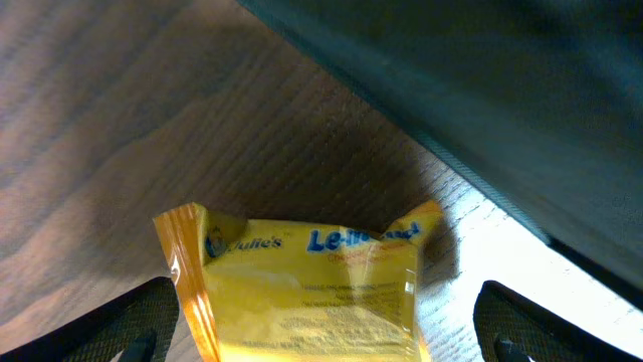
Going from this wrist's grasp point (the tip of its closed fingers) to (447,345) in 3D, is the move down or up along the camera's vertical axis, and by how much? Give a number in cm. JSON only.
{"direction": "down", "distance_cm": 2.4}

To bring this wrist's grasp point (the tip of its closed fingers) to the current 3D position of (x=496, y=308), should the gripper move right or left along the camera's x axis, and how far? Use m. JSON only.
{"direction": "right", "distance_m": 0.046}

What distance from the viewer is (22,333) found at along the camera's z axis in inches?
4.74

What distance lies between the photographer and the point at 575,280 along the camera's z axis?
105 mm

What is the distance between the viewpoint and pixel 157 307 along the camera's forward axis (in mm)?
87

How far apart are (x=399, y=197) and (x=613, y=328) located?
86 mm

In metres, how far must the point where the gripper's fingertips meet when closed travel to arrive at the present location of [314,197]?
0.03

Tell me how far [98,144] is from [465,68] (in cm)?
11.4

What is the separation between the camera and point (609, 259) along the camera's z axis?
10.3 centimetres

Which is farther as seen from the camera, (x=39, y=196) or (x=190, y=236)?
(x=39, y=196)

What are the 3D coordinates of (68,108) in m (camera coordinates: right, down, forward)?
(-0.079, -0.023, 0.100)

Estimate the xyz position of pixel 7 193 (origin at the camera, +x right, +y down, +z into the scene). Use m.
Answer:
(-0.105, 0.004, 0.108)

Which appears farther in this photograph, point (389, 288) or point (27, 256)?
point (27, 256)

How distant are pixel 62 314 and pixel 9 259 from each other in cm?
2.6

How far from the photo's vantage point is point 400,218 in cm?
10.3

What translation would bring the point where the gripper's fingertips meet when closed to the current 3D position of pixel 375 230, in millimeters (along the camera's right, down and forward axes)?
(17, -18, 9)

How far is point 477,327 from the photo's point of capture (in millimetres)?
94

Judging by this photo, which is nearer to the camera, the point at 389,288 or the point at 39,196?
the point at 389,288

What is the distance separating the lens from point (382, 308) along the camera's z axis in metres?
0.08

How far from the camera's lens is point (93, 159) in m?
0.10

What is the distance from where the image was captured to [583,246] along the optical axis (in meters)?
0.10

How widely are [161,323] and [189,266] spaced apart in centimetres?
1.9

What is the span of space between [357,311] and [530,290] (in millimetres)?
65

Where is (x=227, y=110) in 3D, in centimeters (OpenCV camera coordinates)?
(-2.9, -2.1, 9.8)

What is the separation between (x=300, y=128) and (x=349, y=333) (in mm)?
58
